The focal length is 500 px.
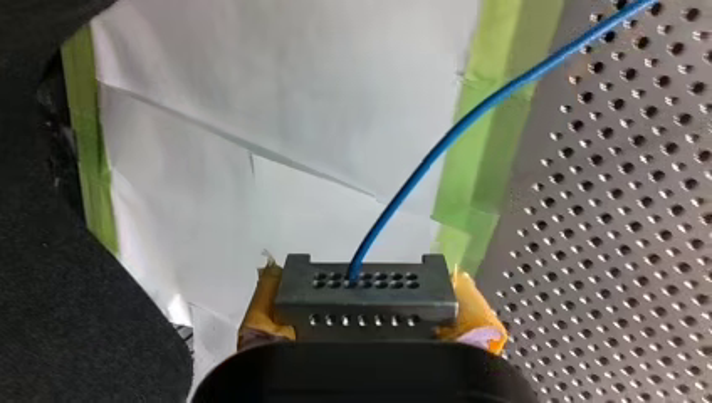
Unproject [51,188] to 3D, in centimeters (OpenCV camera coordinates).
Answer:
(-37.0, -3.2, 61.2)

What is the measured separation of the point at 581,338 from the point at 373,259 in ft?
0.611

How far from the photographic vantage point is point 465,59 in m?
0.364

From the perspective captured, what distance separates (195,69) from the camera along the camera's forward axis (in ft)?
1.530

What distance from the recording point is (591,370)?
0.421 metres

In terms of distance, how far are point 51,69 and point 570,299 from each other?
1.879ft

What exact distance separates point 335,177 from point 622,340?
26.9cm

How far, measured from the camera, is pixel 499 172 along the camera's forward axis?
386 millimetres

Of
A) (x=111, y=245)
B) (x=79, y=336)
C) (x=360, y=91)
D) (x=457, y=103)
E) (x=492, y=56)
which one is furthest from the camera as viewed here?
(x=111, y=245)

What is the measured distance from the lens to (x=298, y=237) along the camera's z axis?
0.504 m

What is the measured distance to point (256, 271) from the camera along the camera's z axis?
1.823 ft

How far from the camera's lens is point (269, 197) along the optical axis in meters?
0.493

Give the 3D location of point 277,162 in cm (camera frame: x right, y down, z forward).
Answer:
(-7.5, -5.0, 47.0)

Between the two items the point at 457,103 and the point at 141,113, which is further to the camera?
the point at 141,113

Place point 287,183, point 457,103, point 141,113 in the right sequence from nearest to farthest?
point 457,103
point 287,183
point 141,113

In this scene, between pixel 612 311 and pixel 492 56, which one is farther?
pixel 612 311

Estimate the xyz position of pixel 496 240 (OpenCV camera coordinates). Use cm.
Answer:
(11.2, 2.0, 40.9)

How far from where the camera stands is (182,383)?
0.645 metres

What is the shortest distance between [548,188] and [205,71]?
31.3cm

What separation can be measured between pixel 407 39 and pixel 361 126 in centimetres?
7.9

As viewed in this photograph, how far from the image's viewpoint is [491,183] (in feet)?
1.287

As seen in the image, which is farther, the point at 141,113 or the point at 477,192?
the point at 141,113

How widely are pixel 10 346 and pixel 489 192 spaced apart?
487mm
